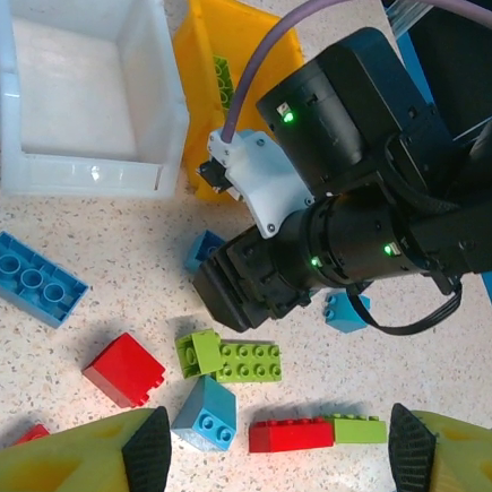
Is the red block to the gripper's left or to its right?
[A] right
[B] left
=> [B] left
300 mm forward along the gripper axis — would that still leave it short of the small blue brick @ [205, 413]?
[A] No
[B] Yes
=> [A] No
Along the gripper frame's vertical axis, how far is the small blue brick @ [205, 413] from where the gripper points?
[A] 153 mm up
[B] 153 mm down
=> [B] 153 mm down
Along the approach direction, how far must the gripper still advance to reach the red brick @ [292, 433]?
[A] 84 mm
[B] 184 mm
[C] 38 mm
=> [B] 184 mm
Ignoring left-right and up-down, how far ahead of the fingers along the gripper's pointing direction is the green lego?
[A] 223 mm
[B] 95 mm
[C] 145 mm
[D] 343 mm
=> [A] 223 mm
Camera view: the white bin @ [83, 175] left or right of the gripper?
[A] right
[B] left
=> [B] left
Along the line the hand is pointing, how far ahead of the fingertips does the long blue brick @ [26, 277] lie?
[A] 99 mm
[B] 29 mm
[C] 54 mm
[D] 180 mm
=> [D] 180 mm
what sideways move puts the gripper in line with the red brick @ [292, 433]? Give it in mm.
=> 9 mm to the right.
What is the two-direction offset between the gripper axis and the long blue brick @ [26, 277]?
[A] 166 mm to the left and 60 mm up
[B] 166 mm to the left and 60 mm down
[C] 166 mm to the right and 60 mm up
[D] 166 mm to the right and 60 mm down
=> [B] 166 mm to the left and 60 mm down
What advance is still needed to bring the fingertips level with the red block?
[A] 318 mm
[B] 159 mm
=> [B] 159 mm
